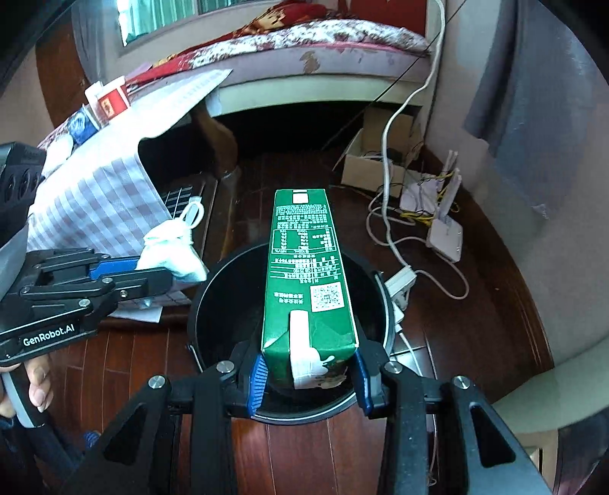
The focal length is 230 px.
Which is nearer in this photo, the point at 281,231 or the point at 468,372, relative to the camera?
the point at 281,231

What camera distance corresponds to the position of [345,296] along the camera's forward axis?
3.97 inches

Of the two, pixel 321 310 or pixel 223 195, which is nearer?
pixel 321 310

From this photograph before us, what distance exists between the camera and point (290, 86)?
58.8cm

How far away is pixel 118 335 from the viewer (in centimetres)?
47.5

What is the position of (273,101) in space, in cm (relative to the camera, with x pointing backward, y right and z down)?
(-62.7, -10.9, -52.6)

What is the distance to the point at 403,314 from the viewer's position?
44.4cm

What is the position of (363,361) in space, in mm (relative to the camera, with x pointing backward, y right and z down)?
(-80, 21, 37)

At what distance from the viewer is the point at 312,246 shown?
12.5cm

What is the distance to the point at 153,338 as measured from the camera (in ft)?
1.572

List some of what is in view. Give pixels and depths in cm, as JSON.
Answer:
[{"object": "reddish wooden floor", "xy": [305, 457], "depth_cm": 33.2}, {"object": "green printed carton", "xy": [306, 274], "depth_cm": 11.0}, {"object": "round black bin", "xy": [213, 305], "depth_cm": 29.5}]

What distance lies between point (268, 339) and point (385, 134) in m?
0.410

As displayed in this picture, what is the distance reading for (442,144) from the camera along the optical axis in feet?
2.291

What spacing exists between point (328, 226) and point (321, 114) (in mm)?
829

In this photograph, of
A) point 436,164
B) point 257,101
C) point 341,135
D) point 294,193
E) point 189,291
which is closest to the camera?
point 294,193

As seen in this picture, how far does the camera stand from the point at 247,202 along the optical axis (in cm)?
74.0

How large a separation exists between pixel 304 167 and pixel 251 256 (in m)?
0.630

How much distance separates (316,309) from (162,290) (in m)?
0.106
